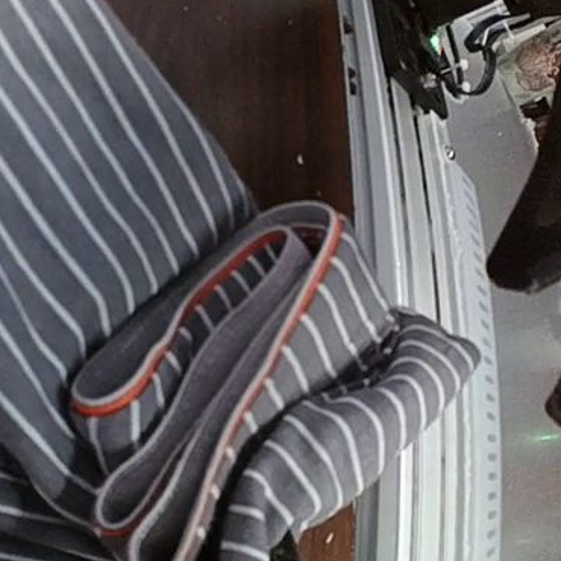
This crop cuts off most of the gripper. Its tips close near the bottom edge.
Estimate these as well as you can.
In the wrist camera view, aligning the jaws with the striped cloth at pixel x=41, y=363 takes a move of 3 cm left and 4 cm up.
